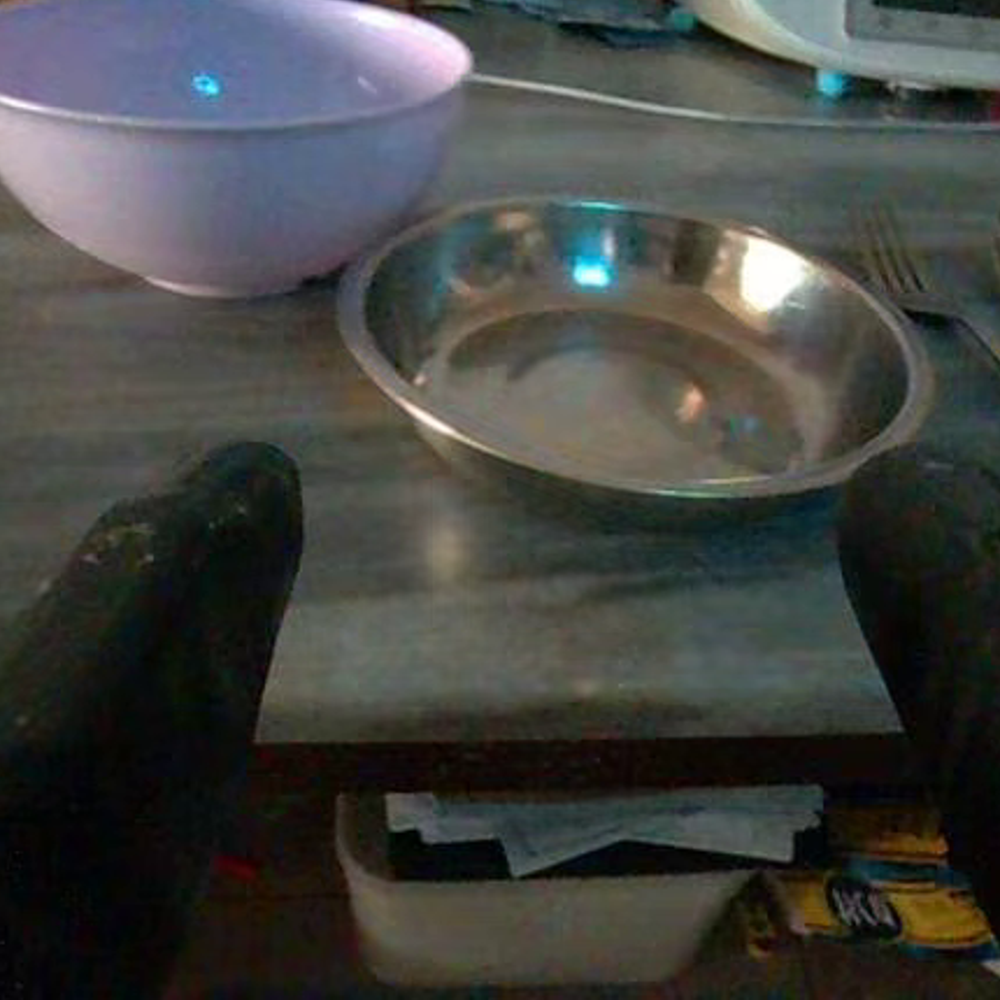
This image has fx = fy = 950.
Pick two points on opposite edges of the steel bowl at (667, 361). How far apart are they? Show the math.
Physical size ~ 13.3 cm
Endpoints: (338, 322), (932, 394)
Size in the image = sqrt((932 - 338)**2 + (394 - 322)**2) = 598 px
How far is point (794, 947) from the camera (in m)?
0.813
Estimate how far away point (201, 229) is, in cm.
23.6
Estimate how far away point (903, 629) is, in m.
0.085
